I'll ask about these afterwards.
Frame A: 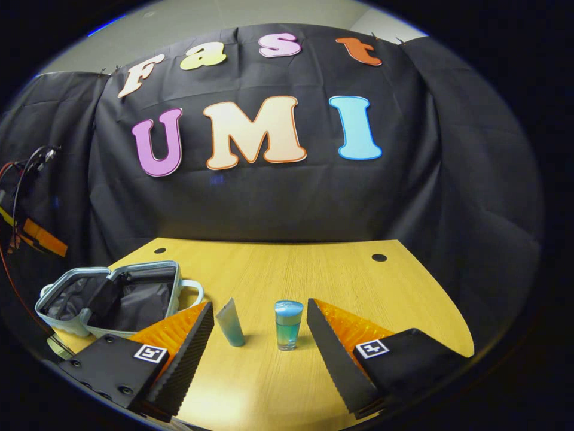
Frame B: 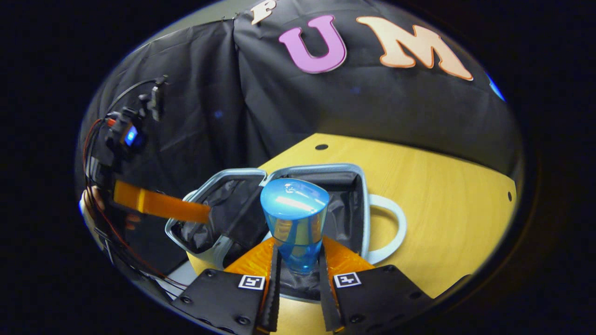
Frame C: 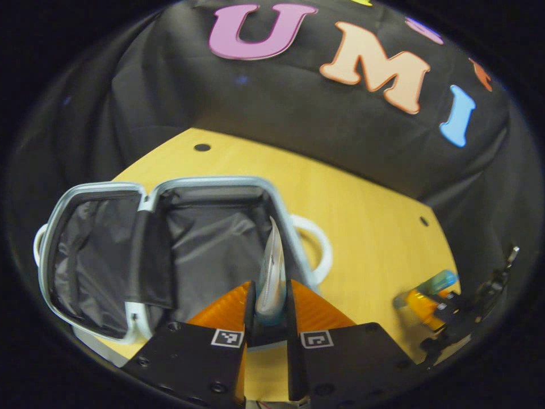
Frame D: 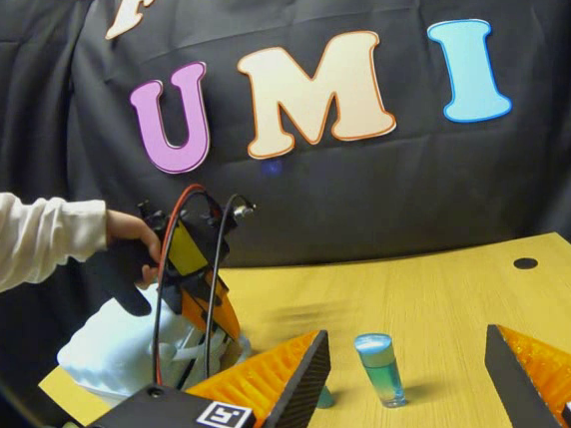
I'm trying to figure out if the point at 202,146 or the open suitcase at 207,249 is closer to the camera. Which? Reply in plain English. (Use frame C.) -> The open suitcase at 207,249 is closer to the camera.
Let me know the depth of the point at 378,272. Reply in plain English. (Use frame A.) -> Estimated at 20.0 in.
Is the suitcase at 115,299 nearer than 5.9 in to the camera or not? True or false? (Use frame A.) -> false
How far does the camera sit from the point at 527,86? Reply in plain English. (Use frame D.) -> It's roughly 20.7 in from the lens.
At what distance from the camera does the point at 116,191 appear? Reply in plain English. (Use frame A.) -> It's 26.5 in away.
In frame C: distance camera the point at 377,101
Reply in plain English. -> Depth: 15.5 in.
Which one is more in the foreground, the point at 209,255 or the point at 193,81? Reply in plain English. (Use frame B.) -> The point at 209,255 sits closer.
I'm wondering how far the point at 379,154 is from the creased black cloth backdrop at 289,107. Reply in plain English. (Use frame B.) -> Close to 19.5 in.
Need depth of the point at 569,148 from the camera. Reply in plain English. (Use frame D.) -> The depth is 20.6 in.
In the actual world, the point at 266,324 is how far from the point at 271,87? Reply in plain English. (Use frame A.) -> Roughly 34.4 in in a straight line.
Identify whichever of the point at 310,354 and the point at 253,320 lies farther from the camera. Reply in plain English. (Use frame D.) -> I think the point at 253,320.
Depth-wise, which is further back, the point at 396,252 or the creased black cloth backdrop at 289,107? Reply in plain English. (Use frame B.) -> The creased black cloth backdrop at 289,107 lies farther out.
